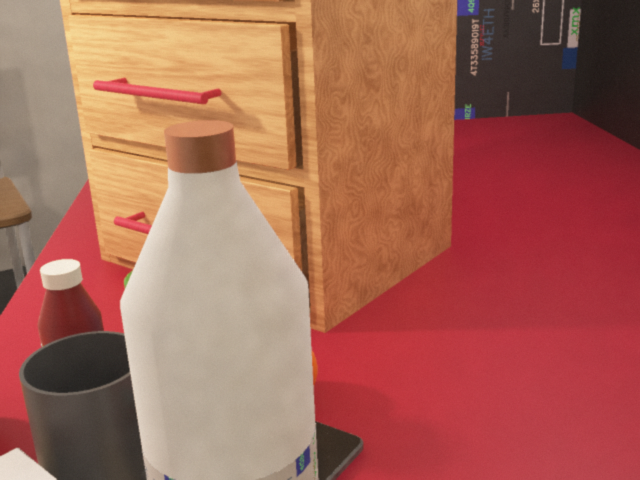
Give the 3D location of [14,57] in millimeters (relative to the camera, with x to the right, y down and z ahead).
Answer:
(-1051, -628, 2641)

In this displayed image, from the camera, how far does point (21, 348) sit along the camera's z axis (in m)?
0.795

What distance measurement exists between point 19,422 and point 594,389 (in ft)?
1.668

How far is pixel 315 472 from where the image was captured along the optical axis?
392 millimetres

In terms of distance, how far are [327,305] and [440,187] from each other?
0.804ft

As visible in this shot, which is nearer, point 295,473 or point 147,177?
point 295,473

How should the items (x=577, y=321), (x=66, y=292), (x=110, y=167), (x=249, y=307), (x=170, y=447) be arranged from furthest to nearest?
(x=110, y=167) → (x=577, y=321) → (x=66, y=292) → (x=170, y=447) → (x=249, y=307)

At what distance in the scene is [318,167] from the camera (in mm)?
733

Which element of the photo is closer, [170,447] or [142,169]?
[170,447]

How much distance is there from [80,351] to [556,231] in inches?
26.67

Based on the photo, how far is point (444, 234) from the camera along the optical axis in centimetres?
97.8

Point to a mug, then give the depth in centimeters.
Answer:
(86, 418), 51.5 centimeters

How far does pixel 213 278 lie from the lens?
1.067ft

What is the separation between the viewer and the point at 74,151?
2.841 metres

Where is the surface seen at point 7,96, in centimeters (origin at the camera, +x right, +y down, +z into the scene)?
(-108.6, -49.9, 266.9)

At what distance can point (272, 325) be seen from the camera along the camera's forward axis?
1.092ft

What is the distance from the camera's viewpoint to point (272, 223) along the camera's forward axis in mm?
777
